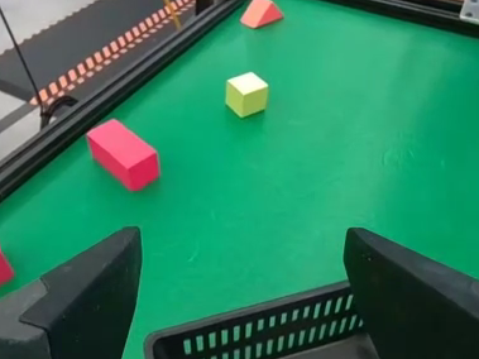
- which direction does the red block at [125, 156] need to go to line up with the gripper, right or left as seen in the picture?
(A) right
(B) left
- (A) right
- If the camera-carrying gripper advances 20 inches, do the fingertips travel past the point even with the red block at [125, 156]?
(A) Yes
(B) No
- (A) Yes
